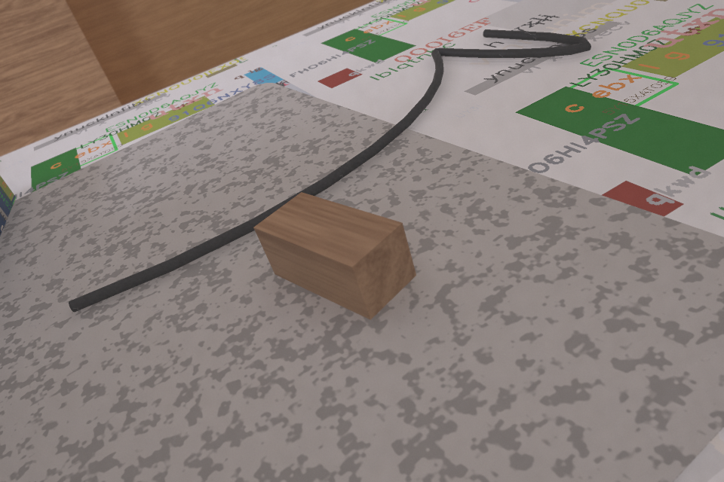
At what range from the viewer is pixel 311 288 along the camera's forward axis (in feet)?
0.677

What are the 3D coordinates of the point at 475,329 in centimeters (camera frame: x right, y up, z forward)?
(3.5, -2.7, 17.3)

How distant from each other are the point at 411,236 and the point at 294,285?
1.91 inches

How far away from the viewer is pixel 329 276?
0.190 meters

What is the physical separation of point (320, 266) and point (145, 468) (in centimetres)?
7.9

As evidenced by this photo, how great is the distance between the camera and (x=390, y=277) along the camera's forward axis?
0.624 ft

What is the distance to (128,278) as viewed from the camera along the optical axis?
24.0 centimetres

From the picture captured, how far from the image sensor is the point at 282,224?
20.6 centimetres

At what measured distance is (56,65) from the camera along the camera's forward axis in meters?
2.140

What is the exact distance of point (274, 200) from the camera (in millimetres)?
272

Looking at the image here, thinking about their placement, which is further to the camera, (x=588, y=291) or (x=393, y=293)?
(x=393, y=293)

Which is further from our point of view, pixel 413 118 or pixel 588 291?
pixel 413 118

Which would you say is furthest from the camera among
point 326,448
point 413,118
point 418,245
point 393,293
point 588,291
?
point 413,118

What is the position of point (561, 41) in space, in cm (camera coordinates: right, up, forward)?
(11.6, 11.7, 33.1)

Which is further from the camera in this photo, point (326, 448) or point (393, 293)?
point (393, 293)

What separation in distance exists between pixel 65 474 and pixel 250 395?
59 millimetres

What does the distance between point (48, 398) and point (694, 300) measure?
211mm

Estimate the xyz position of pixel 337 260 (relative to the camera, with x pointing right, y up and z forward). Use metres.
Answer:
(-0.008, -0.006, 0.180)

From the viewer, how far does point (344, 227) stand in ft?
0.637

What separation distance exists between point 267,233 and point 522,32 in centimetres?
23.6

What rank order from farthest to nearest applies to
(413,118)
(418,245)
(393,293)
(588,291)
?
(413,118) > (418,245) > (393,293) > (588,291)

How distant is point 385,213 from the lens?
9.36 inches
